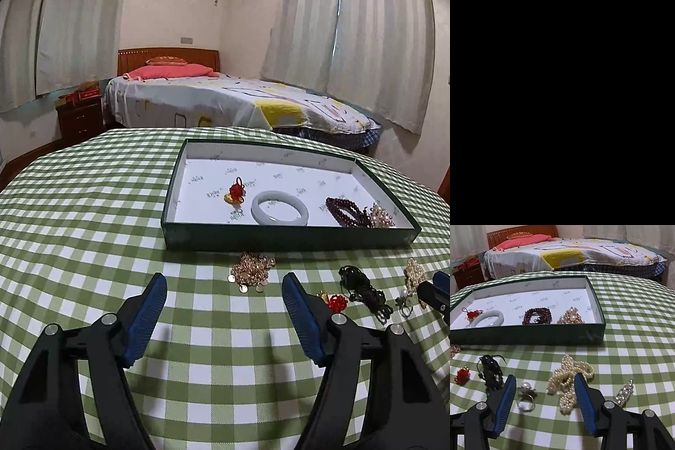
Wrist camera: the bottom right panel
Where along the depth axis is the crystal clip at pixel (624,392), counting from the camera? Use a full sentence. From where the picture was taken, the crystal clip at pixel (624,392) is about 5.1 inches away.
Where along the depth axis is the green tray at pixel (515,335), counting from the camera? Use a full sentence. From where the picture was taken, the green tray at pixel (515,335) is about 7.5 inches away.
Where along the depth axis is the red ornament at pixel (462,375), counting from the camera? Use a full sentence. From where the picture was taken, the red ornament at pixel (462,375) is about 5.8 inches away.
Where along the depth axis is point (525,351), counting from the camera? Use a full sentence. From where the picture was taken, point (525,351) is about 7.6 inches away.
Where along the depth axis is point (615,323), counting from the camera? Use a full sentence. From where the picture was taken, point (615,323) is about 9.1 inches away.
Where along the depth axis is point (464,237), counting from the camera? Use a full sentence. From where the picture was taken, point (464,237) is about 58.1 inches away.
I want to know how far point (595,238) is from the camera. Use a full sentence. The photo places point (595,238) at a depth of 66.7 inches.
